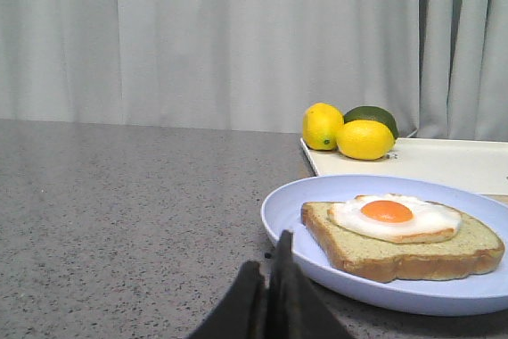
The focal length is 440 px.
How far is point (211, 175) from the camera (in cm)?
53.4
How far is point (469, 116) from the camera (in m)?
0.799
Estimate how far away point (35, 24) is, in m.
0.701
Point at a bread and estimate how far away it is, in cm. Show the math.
Position in the image: (475, 250)
Endpoints: (314, 238), (502, 253)
Apparent size = √((502 - 314)² + (253 - 238)²) = 189 px
Actual size ≈ 13.9 cm
Distance = focal length × actual size / apparent size = 440 × 13.9 / 189 = 32.4 cm
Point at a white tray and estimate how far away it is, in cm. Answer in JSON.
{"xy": [479, 167], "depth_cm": 62.7}
